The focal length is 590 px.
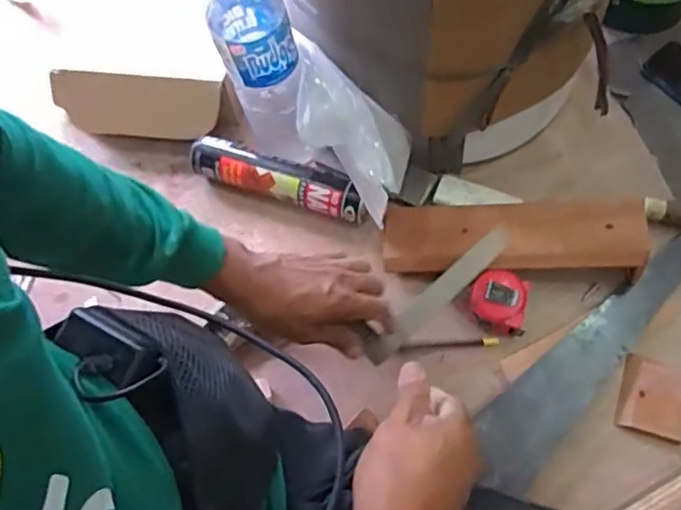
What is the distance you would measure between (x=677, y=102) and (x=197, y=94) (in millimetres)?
604

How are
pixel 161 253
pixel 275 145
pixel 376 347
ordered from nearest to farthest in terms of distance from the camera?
pixel 161 253 < pixel 376 347 < pixel 275 145

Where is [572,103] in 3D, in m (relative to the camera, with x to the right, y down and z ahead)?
(0.307, -0.199, 0.757)

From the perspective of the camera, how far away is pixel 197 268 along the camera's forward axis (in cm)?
49.3

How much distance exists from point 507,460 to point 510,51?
0.394m

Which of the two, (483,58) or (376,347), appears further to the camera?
(376,347)

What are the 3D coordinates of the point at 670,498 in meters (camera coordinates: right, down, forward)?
(0.310, 0.230, 0.507)

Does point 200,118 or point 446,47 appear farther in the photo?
point 200,118

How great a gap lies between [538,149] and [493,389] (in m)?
0.315

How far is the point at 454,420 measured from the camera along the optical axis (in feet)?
1.346

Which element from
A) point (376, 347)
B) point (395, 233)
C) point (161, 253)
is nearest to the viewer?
point (161, 253)

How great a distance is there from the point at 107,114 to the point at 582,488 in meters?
0.679

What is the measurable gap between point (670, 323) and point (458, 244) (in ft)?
0.821

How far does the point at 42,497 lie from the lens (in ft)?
0.731

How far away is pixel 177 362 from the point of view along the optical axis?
380 mm

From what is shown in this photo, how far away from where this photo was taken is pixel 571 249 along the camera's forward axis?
0.616 meters

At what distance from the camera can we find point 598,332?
1.991ft

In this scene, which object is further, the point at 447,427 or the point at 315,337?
the point at 315,337

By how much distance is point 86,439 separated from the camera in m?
0.246

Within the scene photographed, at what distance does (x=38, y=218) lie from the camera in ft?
1.423

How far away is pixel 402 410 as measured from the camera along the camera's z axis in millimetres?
422

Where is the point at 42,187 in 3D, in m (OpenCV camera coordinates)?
(-0.192, -0.043, 0.425)

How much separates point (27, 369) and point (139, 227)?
0.251 meters
